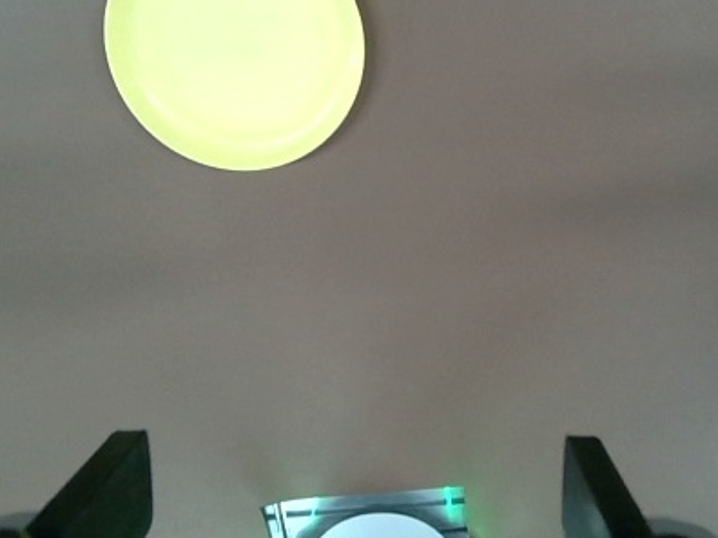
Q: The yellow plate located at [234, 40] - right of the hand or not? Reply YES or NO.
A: NO
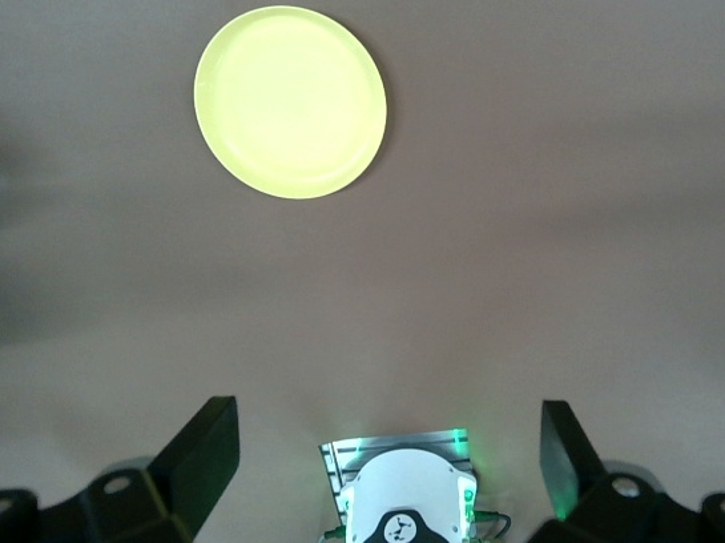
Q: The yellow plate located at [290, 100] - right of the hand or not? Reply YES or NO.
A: NO
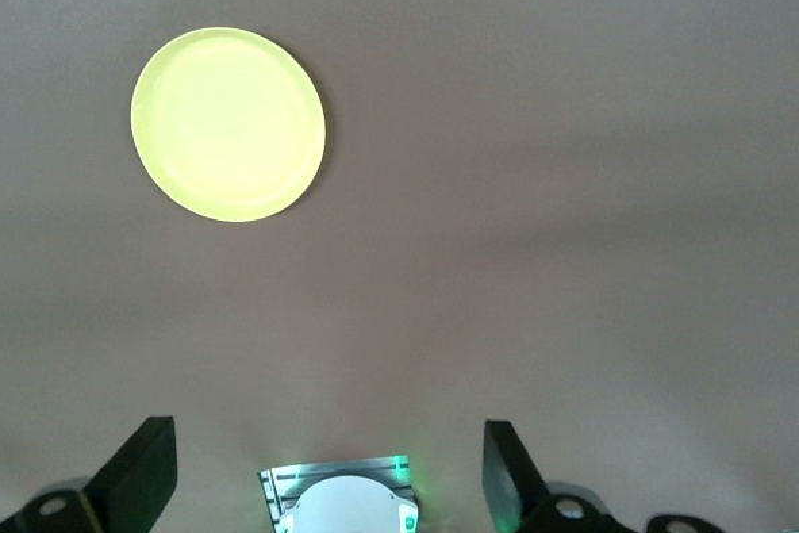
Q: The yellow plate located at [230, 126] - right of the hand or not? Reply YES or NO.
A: NO
